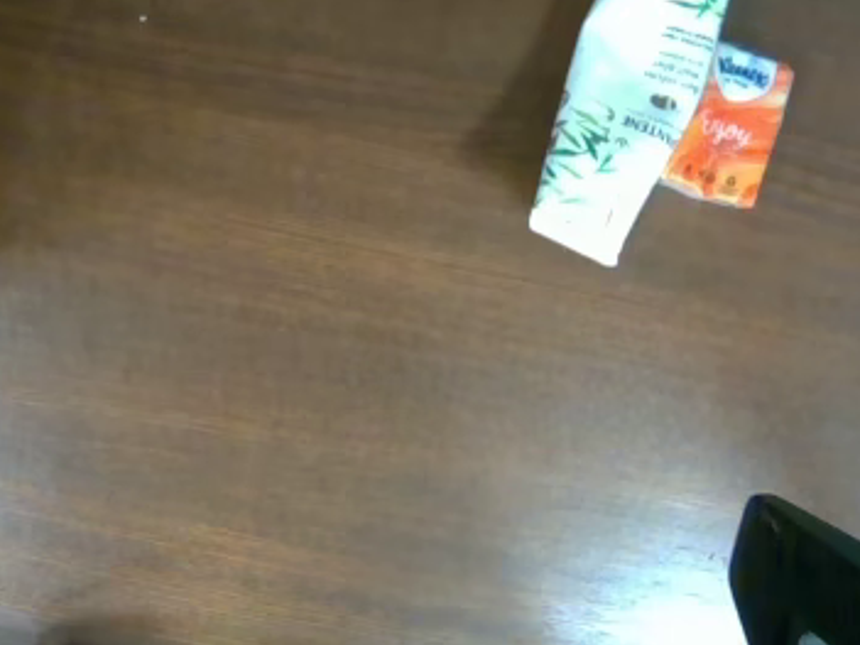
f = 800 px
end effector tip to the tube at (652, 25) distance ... 36cm
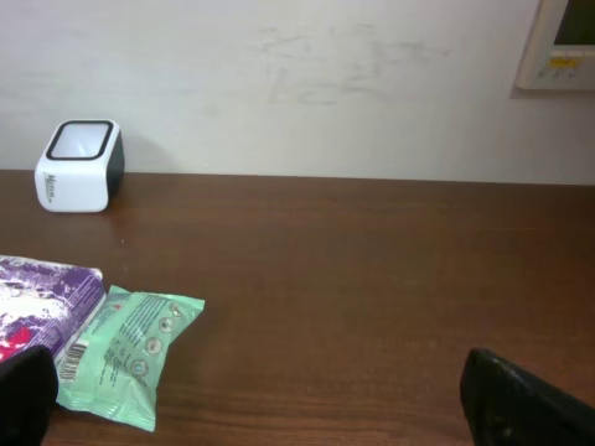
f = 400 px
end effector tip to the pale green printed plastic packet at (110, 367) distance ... 19cm
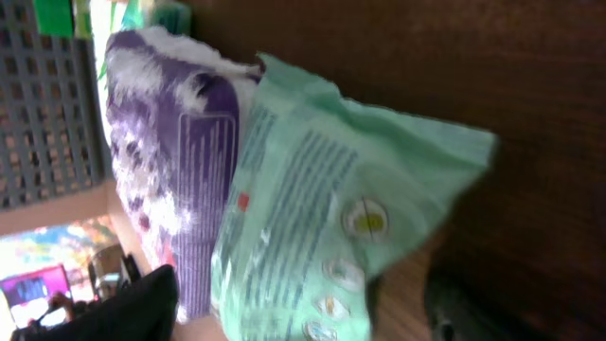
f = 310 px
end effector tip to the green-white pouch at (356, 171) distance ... 4cm
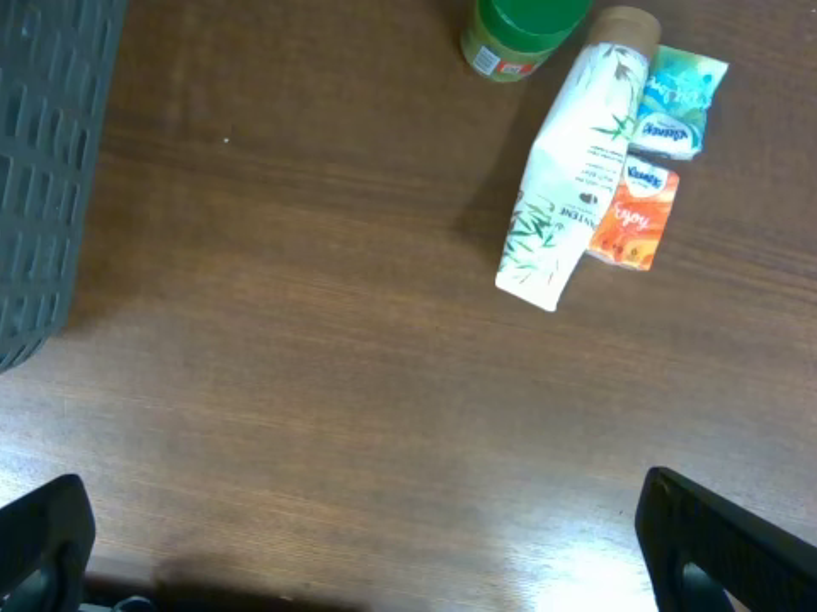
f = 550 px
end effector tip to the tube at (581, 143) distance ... 35cm
